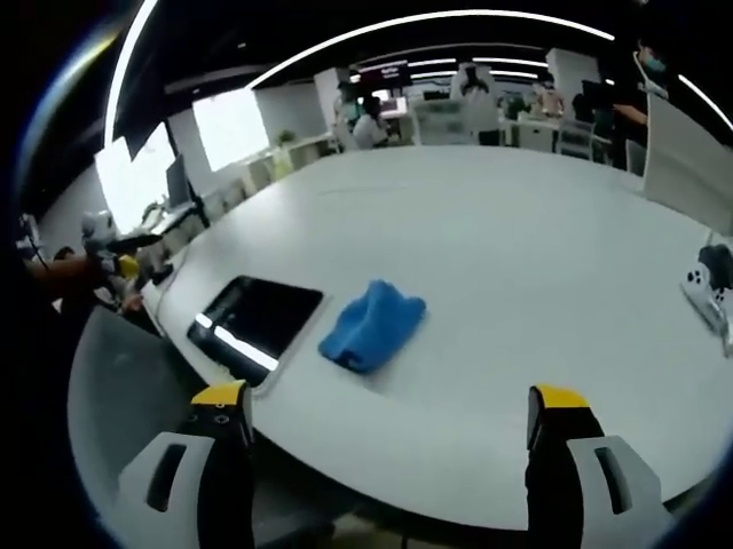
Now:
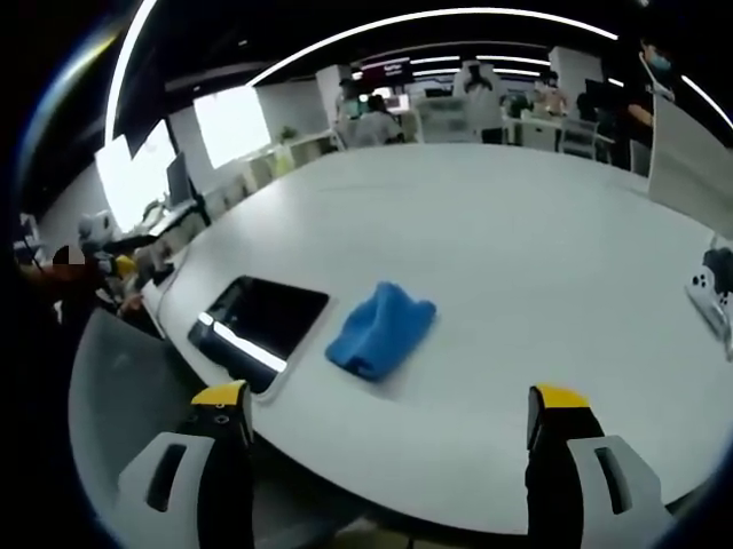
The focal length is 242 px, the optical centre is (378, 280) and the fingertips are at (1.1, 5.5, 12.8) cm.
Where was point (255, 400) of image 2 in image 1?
[253, 396]
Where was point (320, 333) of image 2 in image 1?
[313, 329]
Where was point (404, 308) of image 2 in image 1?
[395, 304]
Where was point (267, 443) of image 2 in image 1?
[264, 438]
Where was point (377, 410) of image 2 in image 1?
[369, 405]
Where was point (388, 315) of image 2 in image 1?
[379, 311]
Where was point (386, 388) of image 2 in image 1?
[378, 383]
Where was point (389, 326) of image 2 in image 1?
[379, 321]
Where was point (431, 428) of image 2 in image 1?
[422, 423]
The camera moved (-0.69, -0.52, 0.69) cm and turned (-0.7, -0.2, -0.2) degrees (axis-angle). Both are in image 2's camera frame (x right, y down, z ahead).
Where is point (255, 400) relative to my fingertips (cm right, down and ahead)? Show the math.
In image 1: (253, 396)
Lens distortion: too large to triangulate
Estimated depth ≈ 20.9 cm
Right of the camera ≈ -13.0 cm
Down from the camera ≈ 12.8 cm
Offset = (right, down, depth) - fingertips = (-13.0, 12.8, 20.9) - (1.1, 5.5, 12.8) = (-14.1, 7.3, 8.1) cm
Would closing now pinch that exact spot? no
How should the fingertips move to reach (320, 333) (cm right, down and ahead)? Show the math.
In image 1: (313, 329)
Lens distortion: small
With the camera's turn undone = (313, 329) rotated by (0.7, 0.2, 0.2) degrees = (314, 326)
Parallax in y = 326 - 333 = -7 px, too small to triangulate
Estimated depth ≈ 26.7 cm
Right of the camera ≈ -6.7 cm
Down from the camera ≈ 6.1 cm
Offset = (right, down, depth) - fingertips = (-6.7, 6.1, 26.7) - (1.1, 5.5, 12.8) = (-7.8, 0.6, 13.9) cm
Would closing now pinch that exact spot? no
